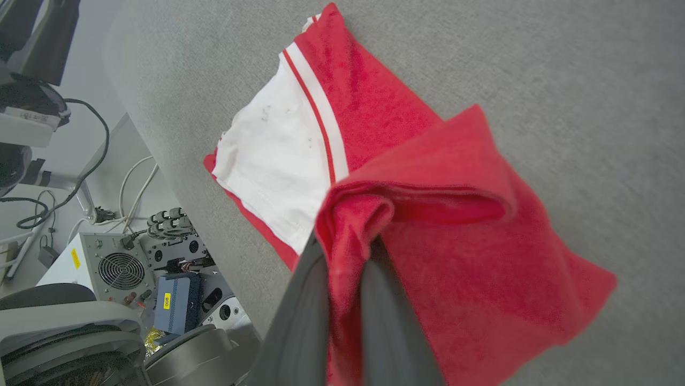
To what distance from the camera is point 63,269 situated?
2.654 ft

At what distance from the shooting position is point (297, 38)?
0.713 ft

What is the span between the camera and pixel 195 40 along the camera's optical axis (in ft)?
1.032

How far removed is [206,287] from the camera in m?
0.546

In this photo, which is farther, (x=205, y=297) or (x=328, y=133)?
(x=205, y=297)

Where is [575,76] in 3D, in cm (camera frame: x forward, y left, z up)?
(16.1, -15.1, 7.3)

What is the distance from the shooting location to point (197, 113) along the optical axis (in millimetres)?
294

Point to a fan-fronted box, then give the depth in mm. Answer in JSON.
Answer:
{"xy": [107, 266], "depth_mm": 797}

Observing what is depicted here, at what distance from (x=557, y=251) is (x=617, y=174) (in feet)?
0.193

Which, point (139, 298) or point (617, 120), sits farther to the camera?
point (139, 298)

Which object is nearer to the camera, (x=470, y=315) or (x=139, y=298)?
(x=470, y=315)

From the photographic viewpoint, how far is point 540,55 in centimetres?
17.1

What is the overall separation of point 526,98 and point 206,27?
0.346m

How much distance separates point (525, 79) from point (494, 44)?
1.37 inches

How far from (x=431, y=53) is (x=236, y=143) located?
0.180 m

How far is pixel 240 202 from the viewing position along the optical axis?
247 millimetres

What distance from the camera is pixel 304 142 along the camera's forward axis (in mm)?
204

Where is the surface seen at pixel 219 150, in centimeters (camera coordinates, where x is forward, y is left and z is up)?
(24.6, 11.4, 3.8)
